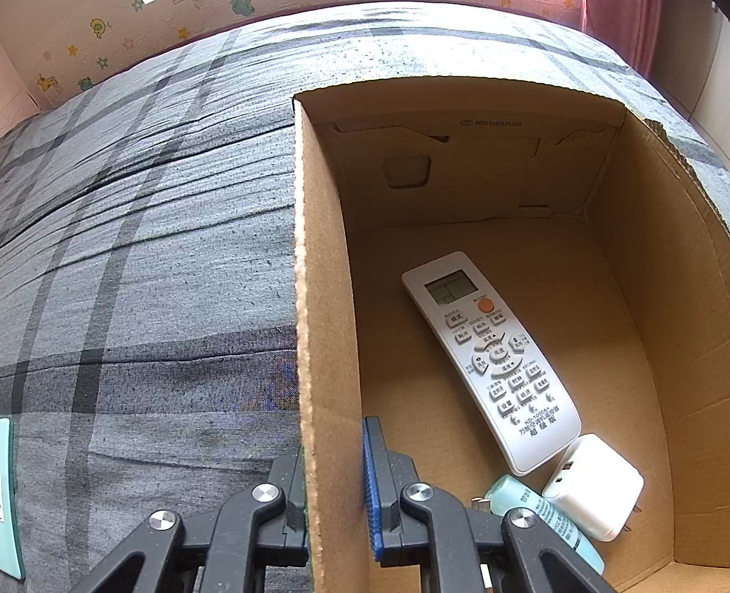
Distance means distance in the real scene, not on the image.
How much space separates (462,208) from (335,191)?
0.357 ft

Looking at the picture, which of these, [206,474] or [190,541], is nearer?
[190,541]

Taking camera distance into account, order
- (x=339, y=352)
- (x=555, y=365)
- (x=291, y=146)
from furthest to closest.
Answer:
(x=291, y=146)
(x=555, y=365)
(x=339, y=352)

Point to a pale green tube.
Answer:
(536,505)

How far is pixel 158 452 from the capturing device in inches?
6.39

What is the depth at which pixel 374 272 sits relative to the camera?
0.216 metres

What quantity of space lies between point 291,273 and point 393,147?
10.6cm

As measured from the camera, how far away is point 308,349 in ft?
0.263

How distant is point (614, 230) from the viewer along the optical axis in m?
0.201

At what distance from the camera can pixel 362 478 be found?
3.70 inches

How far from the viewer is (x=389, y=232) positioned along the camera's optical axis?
9.15 inches

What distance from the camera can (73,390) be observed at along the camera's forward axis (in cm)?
18.2

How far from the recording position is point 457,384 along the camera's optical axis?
17.8 cm

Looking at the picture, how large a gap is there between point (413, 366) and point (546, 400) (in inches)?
3.00

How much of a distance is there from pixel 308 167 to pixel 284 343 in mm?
111

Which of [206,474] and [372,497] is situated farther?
[206,474]

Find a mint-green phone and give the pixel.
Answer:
(3, 494)

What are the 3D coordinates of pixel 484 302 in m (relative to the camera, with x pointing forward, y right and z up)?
(0.185, 0.068, -0.002)

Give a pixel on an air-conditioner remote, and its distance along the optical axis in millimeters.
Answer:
(490,360), 164 millimeters

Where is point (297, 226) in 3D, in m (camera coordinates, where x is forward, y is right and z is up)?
(0.101, -0.020, 0.022)

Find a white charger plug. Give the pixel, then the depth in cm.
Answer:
[596,480], 12.0 cm
